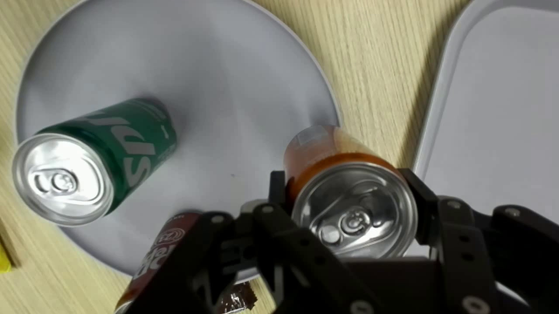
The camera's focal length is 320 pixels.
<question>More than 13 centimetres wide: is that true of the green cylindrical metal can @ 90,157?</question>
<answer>Nope.</answer>
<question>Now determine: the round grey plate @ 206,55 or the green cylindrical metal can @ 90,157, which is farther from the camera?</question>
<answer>It's the round grey plate.</answer>
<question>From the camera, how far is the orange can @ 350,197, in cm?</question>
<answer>Depth: 14 centimetres.</answer>
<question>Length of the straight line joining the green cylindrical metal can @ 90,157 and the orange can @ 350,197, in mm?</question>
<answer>That's roughly 136 millimetres.</answer>
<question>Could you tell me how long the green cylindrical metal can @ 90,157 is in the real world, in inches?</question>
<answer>About 4 inches, I think.</answer>
